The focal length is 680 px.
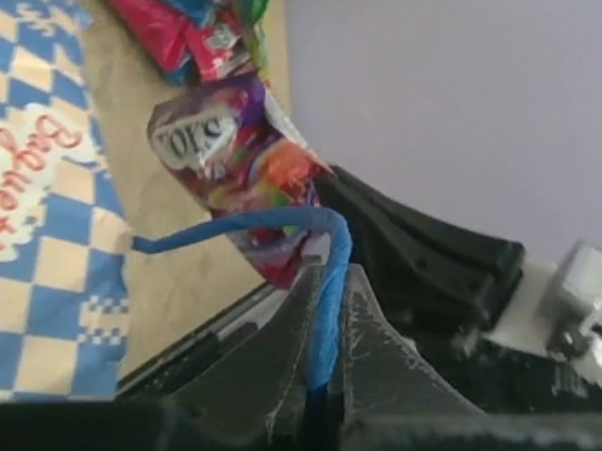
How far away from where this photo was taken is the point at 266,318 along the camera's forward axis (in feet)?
2.755

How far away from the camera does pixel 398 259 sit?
39.4 cm

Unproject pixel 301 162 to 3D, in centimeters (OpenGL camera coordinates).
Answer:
(0.1, 3.8, -40.7)

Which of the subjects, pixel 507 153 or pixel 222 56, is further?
pixel 507 153

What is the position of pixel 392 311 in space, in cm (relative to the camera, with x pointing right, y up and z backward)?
(5.6, -5.1, -41.0)

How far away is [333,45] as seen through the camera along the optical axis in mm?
889

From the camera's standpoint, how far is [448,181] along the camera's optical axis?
86.7cm

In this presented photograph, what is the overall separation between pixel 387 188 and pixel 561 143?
23.5 cm

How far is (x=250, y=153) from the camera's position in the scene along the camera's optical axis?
1.373 ft

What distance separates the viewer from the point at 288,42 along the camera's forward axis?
91.5 cm

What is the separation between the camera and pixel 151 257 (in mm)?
647

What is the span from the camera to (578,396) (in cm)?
40.6

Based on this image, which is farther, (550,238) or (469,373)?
(550,238)

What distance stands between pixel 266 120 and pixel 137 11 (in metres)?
0.211

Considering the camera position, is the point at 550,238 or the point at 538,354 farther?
the point at 550,238

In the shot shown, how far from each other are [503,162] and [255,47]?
361mm

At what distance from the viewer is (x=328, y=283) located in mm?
129

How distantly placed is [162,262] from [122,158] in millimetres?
115

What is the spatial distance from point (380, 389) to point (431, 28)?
809mm

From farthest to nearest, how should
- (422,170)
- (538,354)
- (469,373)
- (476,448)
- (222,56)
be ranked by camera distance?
(422,170) > (222,56) > (469,373) > (538,354) > (476,448)

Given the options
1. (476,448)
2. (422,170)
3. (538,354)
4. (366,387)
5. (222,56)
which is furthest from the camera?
(422,170)

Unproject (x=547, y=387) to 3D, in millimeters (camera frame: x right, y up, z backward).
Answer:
(154, -102, -418)
